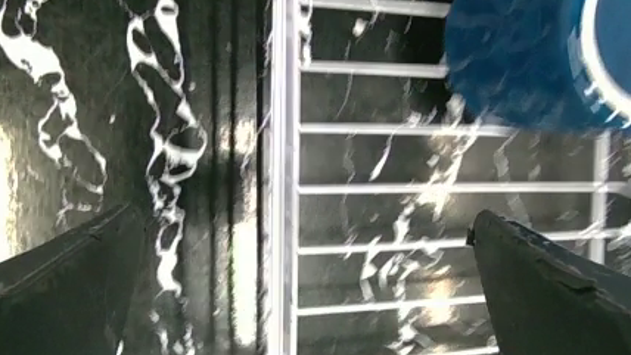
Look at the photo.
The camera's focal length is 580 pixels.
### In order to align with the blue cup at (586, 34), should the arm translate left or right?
Right.

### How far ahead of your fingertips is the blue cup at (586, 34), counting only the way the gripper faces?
9 centimetres.

